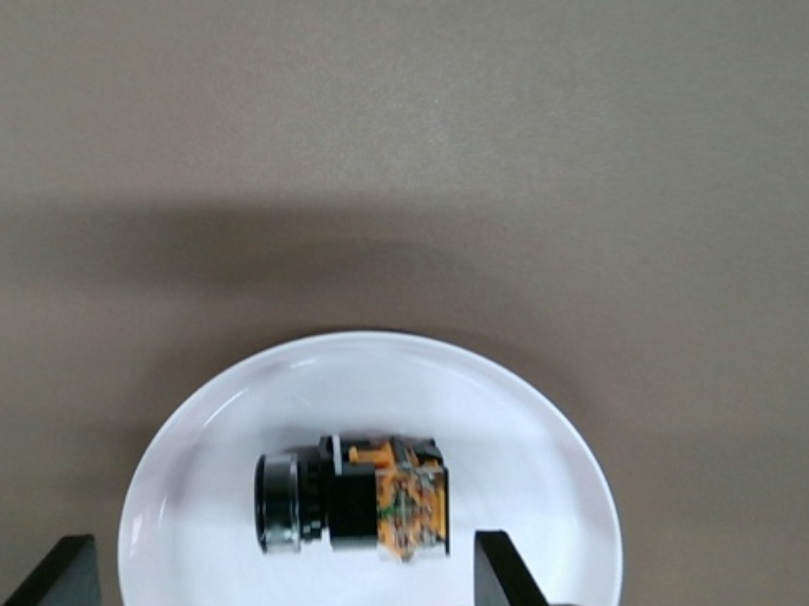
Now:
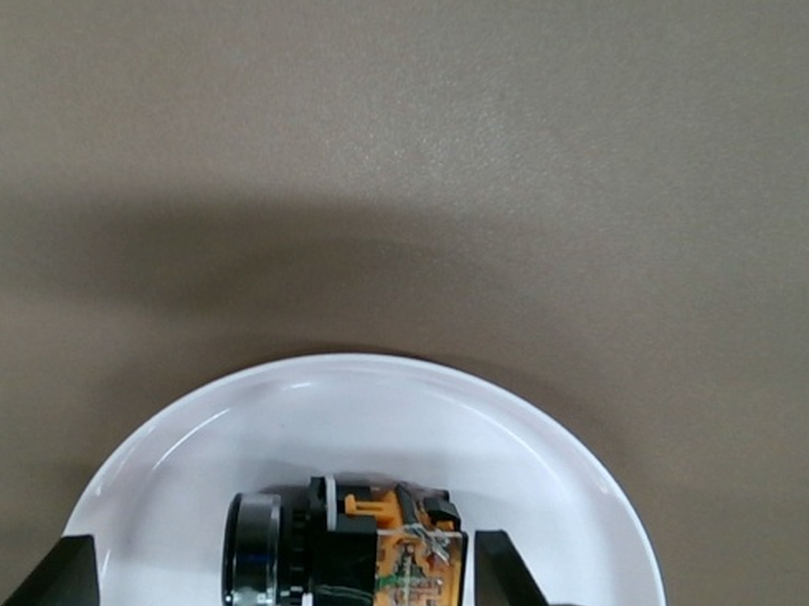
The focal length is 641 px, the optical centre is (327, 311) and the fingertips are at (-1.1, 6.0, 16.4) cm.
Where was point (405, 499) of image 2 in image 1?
[398, 447]
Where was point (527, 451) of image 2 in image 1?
[496, 400]
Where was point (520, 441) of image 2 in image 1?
[490, 393]
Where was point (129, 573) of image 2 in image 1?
[180, 526]
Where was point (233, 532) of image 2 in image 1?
[261, 485]
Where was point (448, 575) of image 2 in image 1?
[435, 503]
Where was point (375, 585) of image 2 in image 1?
[378, 515]
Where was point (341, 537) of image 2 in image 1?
[347, 479]
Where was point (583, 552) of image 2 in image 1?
[549, 478]
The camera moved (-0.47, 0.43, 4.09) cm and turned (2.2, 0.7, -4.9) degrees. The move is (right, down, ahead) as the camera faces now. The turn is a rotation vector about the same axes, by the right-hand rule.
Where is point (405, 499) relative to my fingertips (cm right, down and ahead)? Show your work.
In image 1: (398, 447)
Lens distortion: small
Corrected for the turn = (398, 447) rotated by (-2.2, -0.7, 4.9) degrees = (378, 478)
Parallax in x = 378 − 405 = -27 px
Pixels from centre = 378 − 327 = 51 px
Depth = (focal length × move right − pixels from centre × move ahead) / parallax = (641 × (-0.47) − 51 × 4.09) / (-27) = (-301.27 − 208.59) / (-27) = -509.86 / (-27) = 18.9 cm
Right of the camera = (x − centre x) × depth / focal length = (405 − 327) × 18.9 / 641 = 2.3 cm
Down from the camera = (y − centre y) × depth / focal length = (499 − 311) × 18.9 / 641 = 5.5 cm
Offset = (right, down, depth) − fingertips = (2.3, 5.5, 18.9) − (-1.1, 6.0, 16.4) = (3.4, -0.5, 2.5) cm
Would closing now pinch that exact spot? no
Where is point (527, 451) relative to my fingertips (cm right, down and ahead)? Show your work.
In image 1: (496, 400)
Lens distortion: small
Corrected for the turn = (496, 400) rotated by (-2.2, -0.7, 4.9) degrees = (479, 439)
Parallax in x = 479 − 527 = -48 px
Pixels from centre = 479 − 327 = 152 px
Depth = (focal length × move right − pixels from centre × move ahead) / parallax = (641 × (-0.47) − 152 × 4.09) / (-48) = (-301.27 − 621.68) / (-48) = -922.95 / (-48) = 19.2 cm
Right of the camera = (x − centre x) × depth / focal length = (527 − 327) × 19.2 / 641 = 6.0 cm
Down from the camera = (y − centre y) × depth / focal length = (451 − 311) × 19.2 / 641 = 4.2 cm
Offset = (right, down, depth) − fingertips = (6.0, 4.2, 19.2) − (-1.1, 6.0, 16.4) = (7.1, -1.8, 2.8) cm
Would closing now pinch that exact spot? no
